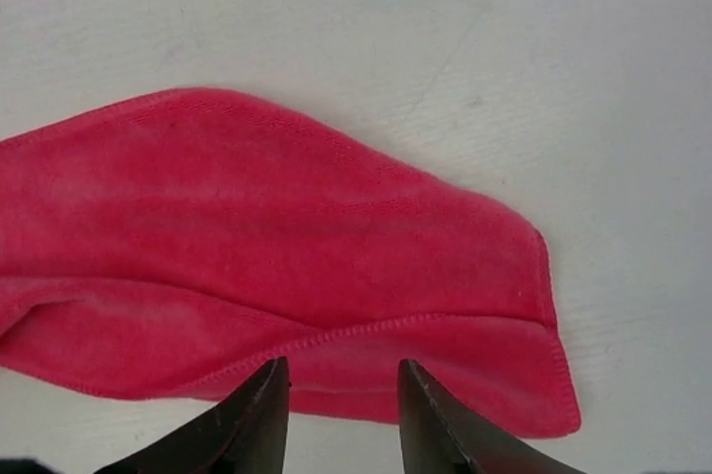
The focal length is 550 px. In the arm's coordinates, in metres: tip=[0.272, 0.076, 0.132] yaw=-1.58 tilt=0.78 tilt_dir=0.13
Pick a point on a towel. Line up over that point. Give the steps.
Towel: at (147, 246)
Spot straight below the gripper: (376, 320)
Offset right in the picture ≈ -0.112 m
Offset up in the picture ≈ 0.035 m
Picture right, in the arm's axes = (cos(yaw), sin(yaw)) = (cos(-1.58), sin(-1.58)) = (-0.009, -1.000)
Picture up, in the arm's axes = (-sin(yaw), cos(yaw)) = (1.000, -0.009)
Move = offset right · picture right + offset up · picture up = -0.112 · (-0.009, -1.000) + 0.035 · (1.000, -0.009) = (0.036, 0.112) m
Target = tip + move = (0.272, 0.076) + (0.036, 0.112) = (0.308, 0.188) m
Length of the move = √(0.036² + 0.112²) = 0.118 m
Lined up already (within 0.02 m)? 0.118 ≥ 0.02, so no
